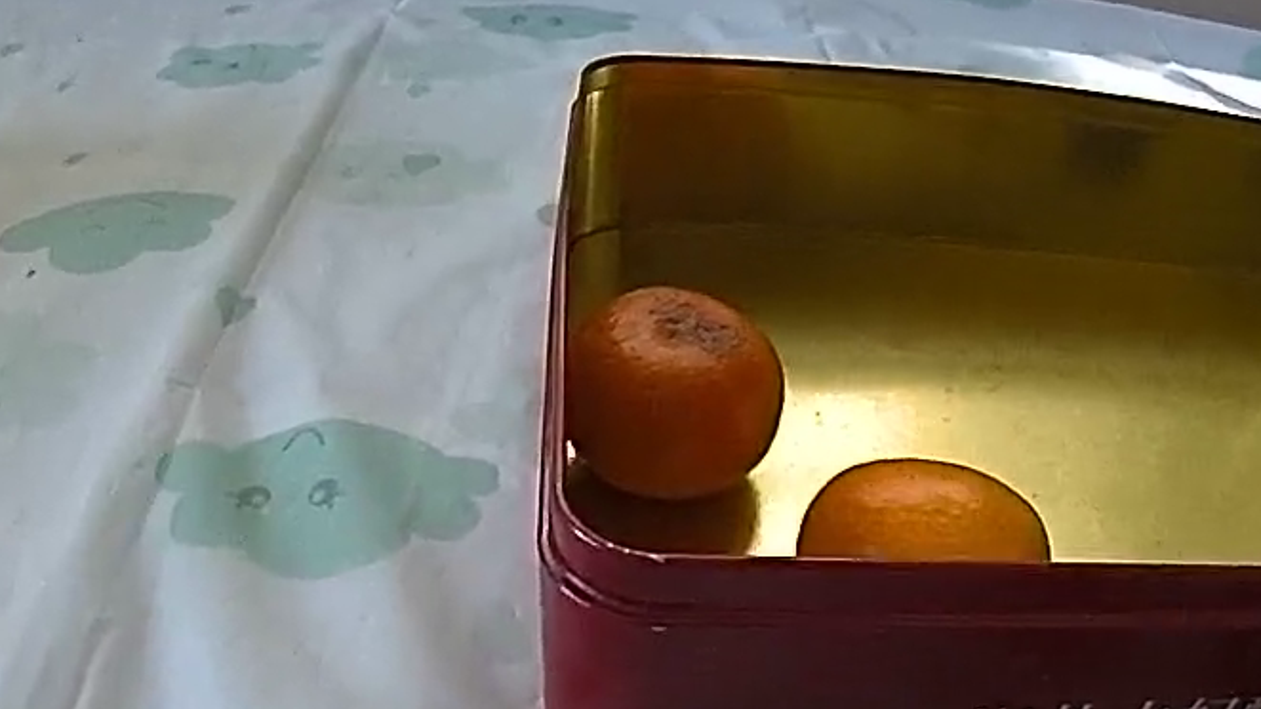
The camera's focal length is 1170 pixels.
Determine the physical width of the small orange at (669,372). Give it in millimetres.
I'd put it at 40 mm.
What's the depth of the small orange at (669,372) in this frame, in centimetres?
I'd estimate 20.8 cm.
